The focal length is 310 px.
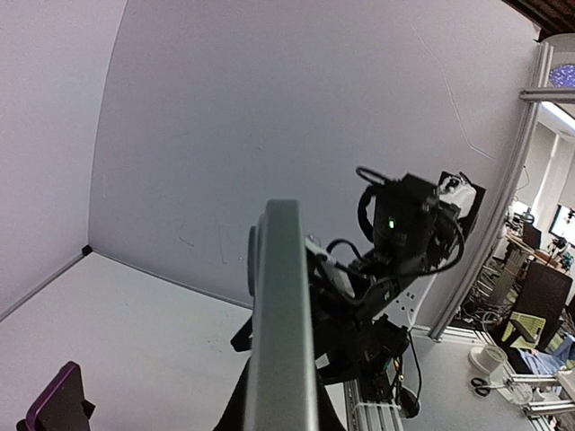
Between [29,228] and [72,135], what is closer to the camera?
[29,228]

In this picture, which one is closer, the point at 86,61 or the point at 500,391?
the point at 86,61

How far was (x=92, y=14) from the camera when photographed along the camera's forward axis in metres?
0.48

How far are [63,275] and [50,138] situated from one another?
331mm

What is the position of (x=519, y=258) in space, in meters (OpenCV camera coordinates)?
(2.395, 0.471, 2.373)

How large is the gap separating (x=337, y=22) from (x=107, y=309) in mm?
804

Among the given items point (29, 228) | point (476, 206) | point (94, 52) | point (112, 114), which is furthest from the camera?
point (112, 114)

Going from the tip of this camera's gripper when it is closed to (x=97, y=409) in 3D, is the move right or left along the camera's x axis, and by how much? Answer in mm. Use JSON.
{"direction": "left", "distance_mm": 289}

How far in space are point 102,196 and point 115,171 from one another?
83 millimetres

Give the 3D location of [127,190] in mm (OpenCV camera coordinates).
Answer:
(-391, -51, 722)

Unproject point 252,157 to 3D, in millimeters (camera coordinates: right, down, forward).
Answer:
(-59, -120, 681)

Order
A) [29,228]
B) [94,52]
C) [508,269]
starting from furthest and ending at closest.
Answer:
[508,269], [94,52], [29,228]

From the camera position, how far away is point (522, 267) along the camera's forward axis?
7.726ft

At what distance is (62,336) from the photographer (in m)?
0.46

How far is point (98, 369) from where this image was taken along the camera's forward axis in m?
0.43

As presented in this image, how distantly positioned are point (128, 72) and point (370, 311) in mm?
721

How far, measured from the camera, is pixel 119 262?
2.544 ft

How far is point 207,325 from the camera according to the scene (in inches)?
25.25

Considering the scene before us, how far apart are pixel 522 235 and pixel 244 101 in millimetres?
3295

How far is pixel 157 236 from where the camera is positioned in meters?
0.75

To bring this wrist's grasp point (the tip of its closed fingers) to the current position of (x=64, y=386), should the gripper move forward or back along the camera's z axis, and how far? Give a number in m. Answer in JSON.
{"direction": "forward", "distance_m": 0.070}

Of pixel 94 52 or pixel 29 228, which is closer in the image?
pixel 29 228

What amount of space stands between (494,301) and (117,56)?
11.670ft

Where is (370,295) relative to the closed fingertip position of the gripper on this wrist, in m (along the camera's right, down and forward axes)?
(0.085, 0.026, 0.174)

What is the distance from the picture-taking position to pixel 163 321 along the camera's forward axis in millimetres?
608

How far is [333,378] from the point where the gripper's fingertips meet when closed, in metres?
0.18

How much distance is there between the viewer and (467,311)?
2.31m
